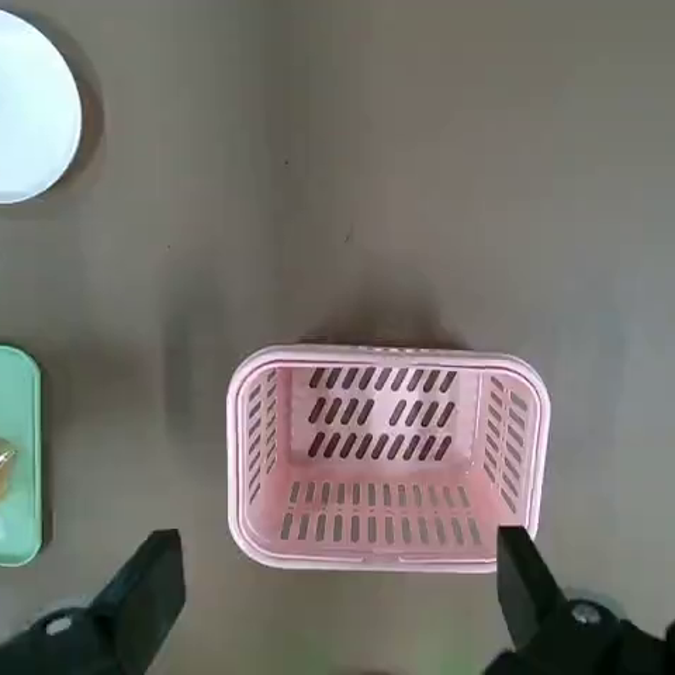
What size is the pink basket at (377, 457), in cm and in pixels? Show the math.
Real span ≈ 27.4 cm
Edge pixels: (229, 455), (543, 462)
Span in the image = √((543 − 229)² + (462 − 455)²) = 314 px
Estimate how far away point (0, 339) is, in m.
0.60
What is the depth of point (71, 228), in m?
0.58
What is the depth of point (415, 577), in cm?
65.8
